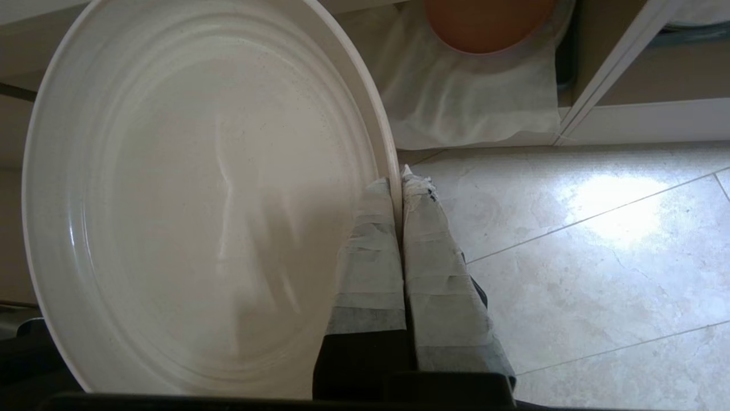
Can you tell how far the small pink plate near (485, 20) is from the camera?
approx. 57.4 cm
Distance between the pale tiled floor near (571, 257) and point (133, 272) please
approx. 101.1 cm
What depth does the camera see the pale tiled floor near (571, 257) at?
approx. 95.6 cm
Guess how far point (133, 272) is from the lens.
approx. 18.6 cm
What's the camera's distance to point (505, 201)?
approx. 101.4 cm
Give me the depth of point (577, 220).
approx. 95.1 cm
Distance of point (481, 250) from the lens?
approx. 103.7 cm
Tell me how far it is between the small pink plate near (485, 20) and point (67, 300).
approx. 61.6 cm
